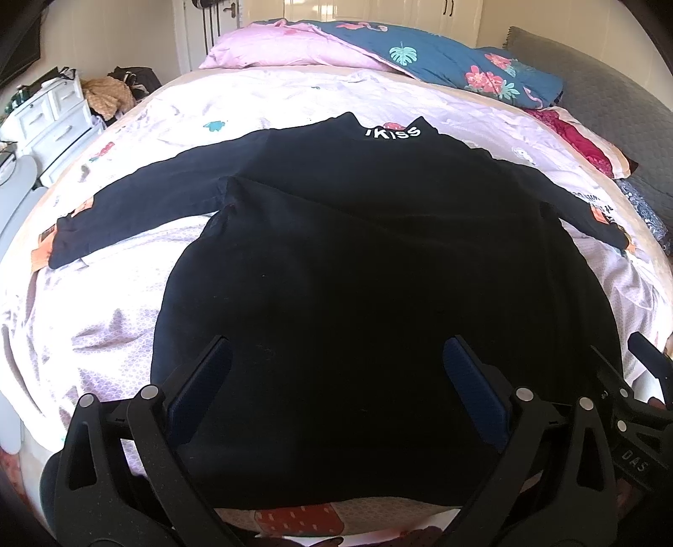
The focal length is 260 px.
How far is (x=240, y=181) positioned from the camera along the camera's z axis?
0.235 metres

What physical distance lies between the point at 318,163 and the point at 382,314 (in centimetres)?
19.9

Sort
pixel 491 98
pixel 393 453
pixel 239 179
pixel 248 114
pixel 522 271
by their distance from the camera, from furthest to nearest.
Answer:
pixel 491 98 > pixel 248 114 > pixel 239 179 > pixel 522 271 > pixel 393 453

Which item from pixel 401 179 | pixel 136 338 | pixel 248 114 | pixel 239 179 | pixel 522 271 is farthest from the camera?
pixel 248 114

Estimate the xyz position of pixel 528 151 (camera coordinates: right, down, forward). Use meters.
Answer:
(0.446, -0.272, 0.435)

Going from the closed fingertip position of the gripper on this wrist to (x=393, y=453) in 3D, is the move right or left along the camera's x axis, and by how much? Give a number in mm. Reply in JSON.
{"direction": "right", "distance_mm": 32}

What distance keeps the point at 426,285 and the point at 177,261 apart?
185mm

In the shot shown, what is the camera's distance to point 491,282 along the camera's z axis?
18.6 centimetres

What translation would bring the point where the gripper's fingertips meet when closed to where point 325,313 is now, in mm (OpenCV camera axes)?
(-7, -6, 32)

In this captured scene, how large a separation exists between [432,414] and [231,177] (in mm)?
263

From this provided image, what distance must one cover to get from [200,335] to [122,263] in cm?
13.2

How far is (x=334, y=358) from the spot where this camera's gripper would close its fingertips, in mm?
24

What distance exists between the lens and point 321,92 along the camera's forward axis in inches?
18.98

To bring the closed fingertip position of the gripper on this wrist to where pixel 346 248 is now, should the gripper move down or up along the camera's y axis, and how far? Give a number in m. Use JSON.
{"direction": "up", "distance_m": 0.049}

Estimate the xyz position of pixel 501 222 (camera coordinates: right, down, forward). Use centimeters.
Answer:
(17.7, -4.9, 23.6)

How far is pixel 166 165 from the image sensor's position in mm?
270

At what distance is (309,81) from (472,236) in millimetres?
590

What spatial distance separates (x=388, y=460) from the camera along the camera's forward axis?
11.3 cm

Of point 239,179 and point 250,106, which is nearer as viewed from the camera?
point 239,179

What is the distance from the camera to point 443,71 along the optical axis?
2.528 ft

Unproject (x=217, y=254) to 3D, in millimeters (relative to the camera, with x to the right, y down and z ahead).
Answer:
(-89, -10, 179)

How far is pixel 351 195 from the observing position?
25.0 centimetres

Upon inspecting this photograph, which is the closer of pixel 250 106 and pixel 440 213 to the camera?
pixel 440 213

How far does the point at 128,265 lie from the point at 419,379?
254mm

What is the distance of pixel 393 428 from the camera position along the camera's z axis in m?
0.125

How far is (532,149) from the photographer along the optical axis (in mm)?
451
